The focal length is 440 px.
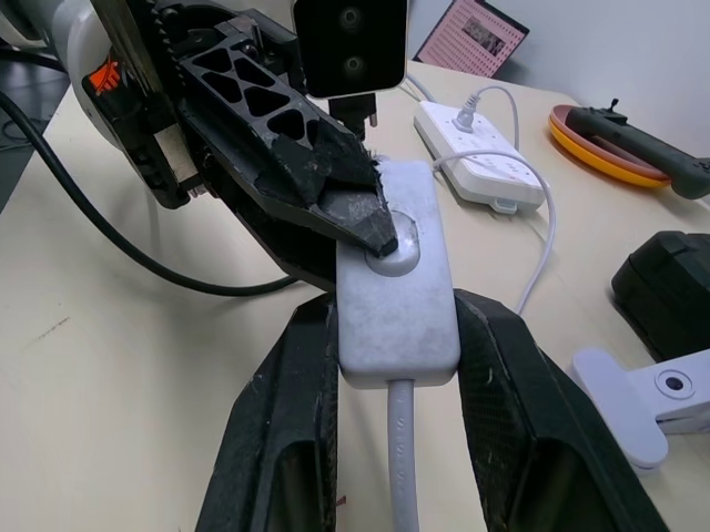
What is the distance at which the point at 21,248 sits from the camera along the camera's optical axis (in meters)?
0.227

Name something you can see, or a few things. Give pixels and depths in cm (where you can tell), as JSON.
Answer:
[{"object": "switch", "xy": [395, 286], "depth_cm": 9.0}, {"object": "cord", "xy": [402, 459]}]

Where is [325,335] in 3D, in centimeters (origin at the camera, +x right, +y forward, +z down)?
(-0.4, 7.7, 1.2)

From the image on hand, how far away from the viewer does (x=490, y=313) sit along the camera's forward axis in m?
0.080

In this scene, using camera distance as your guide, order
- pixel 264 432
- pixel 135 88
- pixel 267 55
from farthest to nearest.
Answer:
pixel 267 55, pixel 135 88, pixel 264 432

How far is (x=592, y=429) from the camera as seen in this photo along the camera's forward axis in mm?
60

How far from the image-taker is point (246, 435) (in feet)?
0.201

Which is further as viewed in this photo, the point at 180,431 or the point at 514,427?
the point at 180,431

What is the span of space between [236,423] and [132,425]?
0.144 m

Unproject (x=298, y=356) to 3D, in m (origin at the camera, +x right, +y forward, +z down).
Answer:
(-0.008, 0.072, 0.015)

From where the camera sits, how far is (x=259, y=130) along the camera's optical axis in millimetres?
93

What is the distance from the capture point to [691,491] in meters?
0.237

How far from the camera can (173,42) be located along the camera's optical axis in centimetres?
11.9

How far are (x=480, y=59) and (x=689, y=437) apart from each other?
1000 millimetres

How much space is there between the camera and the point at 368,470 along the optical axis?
0.194 m

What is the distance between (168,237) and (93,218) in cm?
4.4

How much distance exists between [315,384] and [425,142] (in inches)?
17.62

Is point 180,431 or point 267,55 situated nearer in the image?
point 267,55
